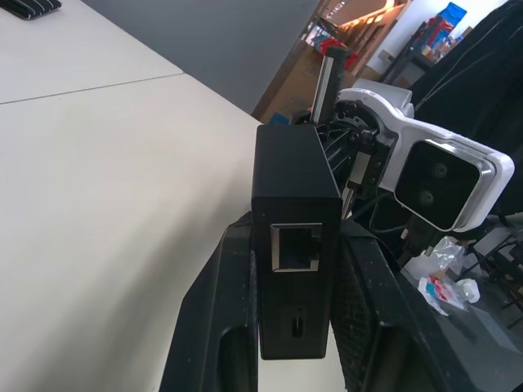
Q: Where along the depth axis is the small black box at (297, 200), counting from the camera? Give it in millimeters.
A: 73
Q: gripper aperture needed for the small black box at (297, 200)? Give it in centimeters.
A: 1.9
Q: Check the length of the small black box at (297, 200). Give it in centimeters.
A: 7.2
